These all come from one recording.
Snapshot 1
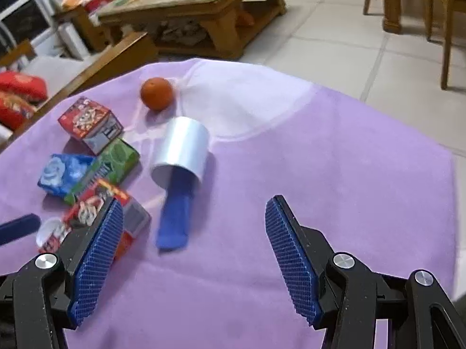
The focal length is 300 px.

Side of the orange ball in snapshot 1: left.
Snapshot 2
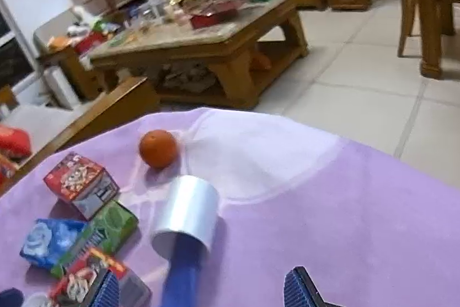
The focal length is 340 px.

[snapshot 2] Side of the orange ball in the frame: left.
